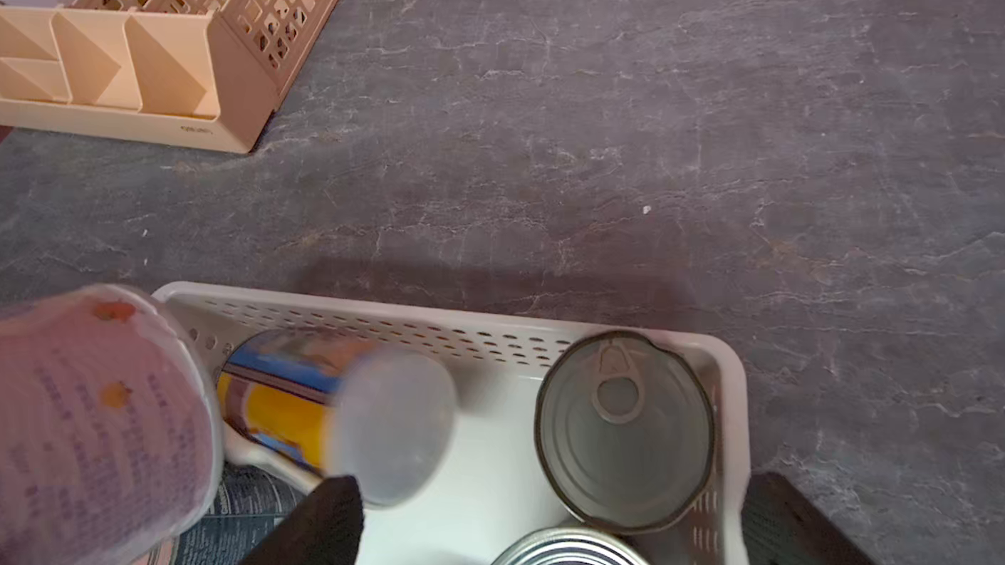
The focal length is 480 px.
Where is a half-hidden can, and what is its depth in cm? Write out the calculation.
Pixel: (621, 410)
Edges: (534, 432), (715, 432)
Apparent size = 715 - 534 = 181 px
Real size: about 7.4 cm
Distance from the camera = focal length * real size / apparent size = 480 * 7.4 / 181 = 19.6 cm
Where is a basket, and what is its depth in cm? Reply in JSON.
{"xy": [431, 541], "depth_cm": 28.3}
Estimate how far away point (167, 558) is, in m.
0.197
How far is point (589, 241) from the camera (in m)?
0.359
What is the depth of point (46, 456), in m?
0.102
